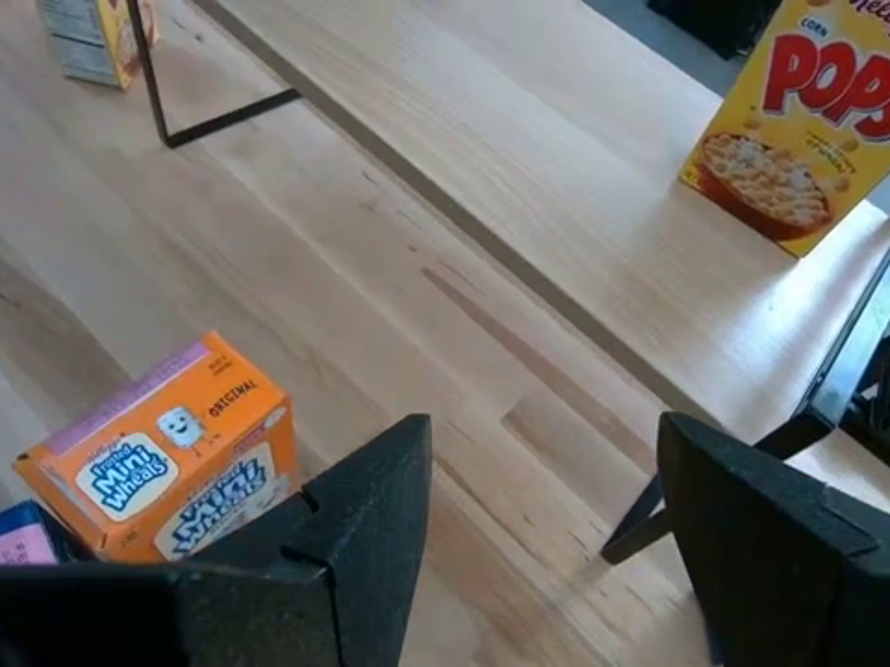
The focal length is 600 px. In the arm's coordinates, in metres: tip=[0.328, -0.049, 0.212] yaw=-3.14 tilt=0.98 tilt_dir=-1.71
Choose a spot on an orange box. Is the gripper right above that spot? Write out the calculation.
Orange box: at (173, 464)
Going straight down, the gripper lands at: (423, 632)
Offset right in the image ≈ -0.095 m
Offset up in the image ≈ 0.027 m
Image right, in the arm's axes = (cos(yaw), sin(yaw)) = (cos(-3.14), sin(-3.14)) = (-1.000, -0.002)
Image up, in the arm's axes = (-sin(yaw), cos(yaw)) = (0.002, -1.000)
Move = offset right × image right + offset up × image up = -0.095 × (-1.000, -0.002) + 0.027 × (0.002, -1.000) = (0.095, -0.027) m
Target = tip + move = (0.328, -0.049) + (0.095, -0.027) = (0.423, -0.076) m
Distance to move = √(0.095² + (-0.027)²) = 0.099 m
Lined up (within 0.02 m)? 0.099 ≥ 0.02, so no
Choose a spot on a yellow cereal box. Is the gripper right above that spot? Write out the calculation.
Yellow cereal box: at (864, 67)
Going straight down, the gripper lands at: (423, 632)
Offset right in the image ≈ 0.128 m
Offset up in the image ≈ 0.161 m
Image right, in the arm's axes = (cos(yaw), sin(yaw)) = (cos(-3.14), sin(-3.14)) = (-1.000, -0.002)
Image up, in the arm's axes = (-sin(yaw), cos(yaw)) = (0.002, -1.000)
Move = offset right × image right + offset up × image up = 0.128 × (-1.000, -0.002) + 0.161 × (0.002, -1.000) = (-0.128, -0.161) m
Target = tip + move = (0.328, -0.049) + (-0.128, -0.161) = (0.200, -0.210) m
Distance to move = √((-0.128)² + (-0.161)²) = 0.206 m
Lined up (within 0.02 m)? 0.206 ≥ 0.02, so no
